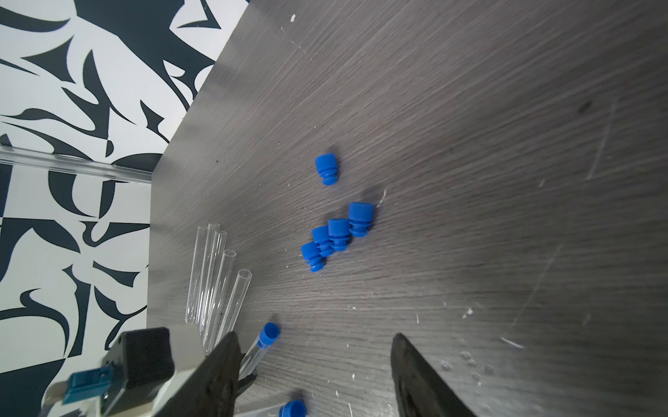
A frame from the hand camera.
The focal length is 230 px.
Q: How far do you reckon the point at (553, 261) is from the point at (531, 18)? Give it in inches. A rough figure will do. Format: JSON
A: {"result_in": 4}
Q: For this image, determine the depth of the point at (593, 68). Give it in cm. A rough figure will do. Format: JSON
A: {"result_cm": 9}
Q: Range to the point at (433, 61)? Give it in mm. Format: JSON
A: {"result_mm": 138}
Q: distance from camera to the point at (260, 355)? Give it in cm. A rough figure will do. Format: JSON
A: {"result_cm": 24}
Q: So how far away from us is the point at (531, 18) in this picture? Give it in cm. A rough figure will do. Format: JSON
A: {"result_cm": 11}
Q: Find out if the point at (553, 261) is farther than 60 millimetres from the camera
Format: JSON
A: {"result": true}
